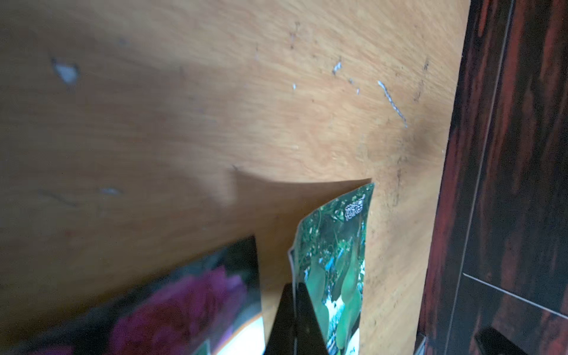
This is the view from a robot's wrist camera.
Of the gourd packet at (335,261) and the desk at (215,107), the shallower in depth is the desk.
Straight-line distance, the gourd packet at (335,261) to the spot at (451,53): 0.266 metres.
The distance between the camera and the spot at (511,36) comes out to 0.277 metres.
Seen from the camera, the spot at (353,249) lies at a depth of 0.147 metres.
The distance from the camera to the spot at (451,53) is 0.232 metres.
